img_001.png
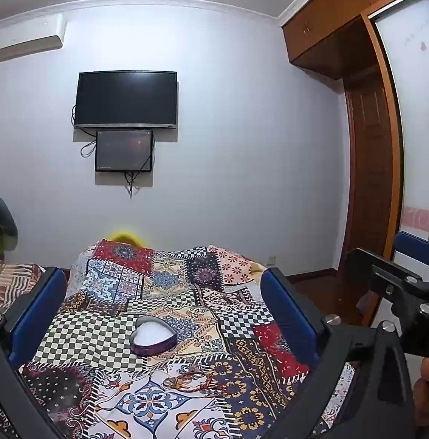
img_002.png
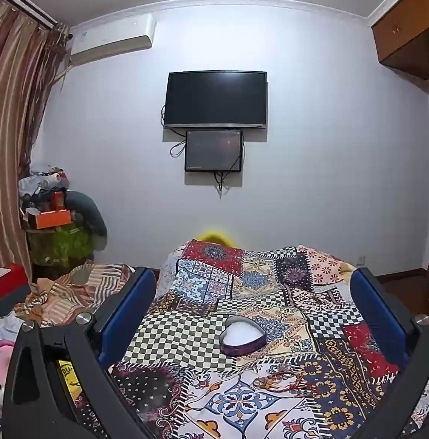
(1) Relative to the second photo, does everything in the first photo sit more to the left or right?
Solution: Left
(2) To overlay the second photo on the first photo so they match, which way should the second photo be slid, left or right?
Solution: Left
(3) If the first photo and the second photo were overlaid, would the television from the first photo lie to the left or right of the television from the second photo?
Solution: Left
